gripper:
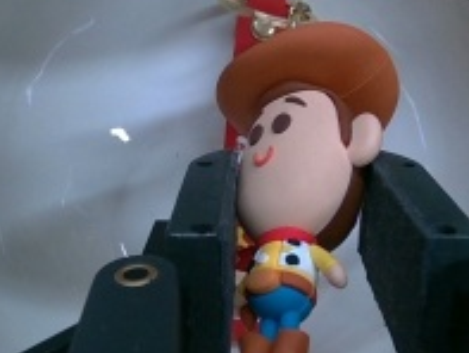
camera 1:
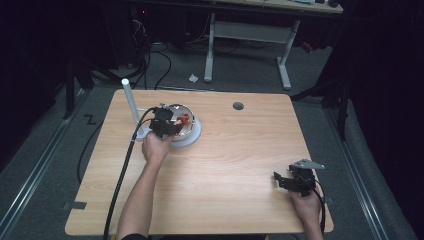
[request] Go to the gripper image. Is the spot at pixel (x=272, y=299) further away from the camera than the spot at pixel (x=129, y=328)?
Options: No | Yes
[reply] Yes
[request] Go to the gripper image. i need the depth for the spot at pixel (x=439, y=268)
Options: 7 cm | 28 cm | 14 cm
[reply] 7 cm
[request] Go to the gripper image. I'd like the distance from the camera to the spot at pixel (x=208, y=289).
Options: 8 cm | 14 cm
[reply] 8 cm
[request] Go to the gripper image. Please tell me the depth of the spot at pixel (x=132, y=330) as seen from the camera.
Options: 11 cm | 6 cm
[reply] 6 cm
